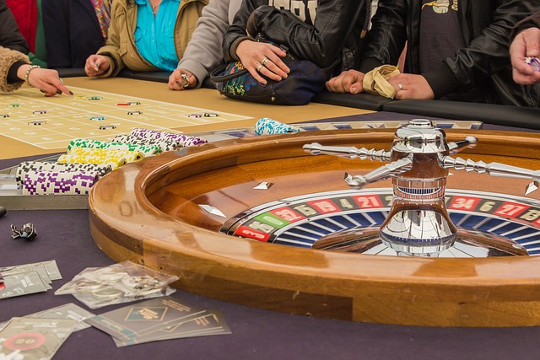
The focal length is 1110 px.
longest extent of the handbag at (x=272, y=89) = 1 foot
